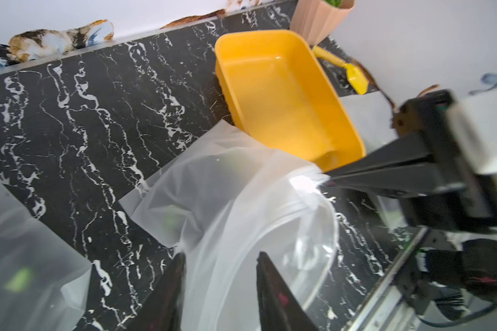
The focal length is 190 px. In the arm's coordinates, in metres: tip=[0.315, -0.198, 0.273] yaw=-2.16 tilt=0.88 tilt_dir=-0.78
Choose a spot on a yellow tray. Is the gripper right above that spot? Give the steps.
Yellow tray: at (285, 108)
Spot straight below the gripper: (189, 245)
Error right in the picture ~ 0.217 m
Error up in the picture ~ 0.288 m
Picture right, in the arm's axes = (cos(yaw), sin(yaw)) = (cos(-2.16), sin(-2.16)) = (-0.556, -0.831)
Picture up, in the arm's axes = (-sin(yaw), cos(yaw)) = (0.831, -0.556)
Move = error right * picture right + error up * picture up = 0.217 * (-0.556, -0.831) + 0.288 * (0.831, -0.556) = (0.119, -0.340) m
Goal = tip + move = (0.315, -0.198) + (0.119, -0.340) = (0.434, -0.538) m
Distance to move = sqrt(0.119**2 + (-0.340)**2) = 0.360 m
Lined up (within 0.02 m)? 0.360 >= 0.02, so no
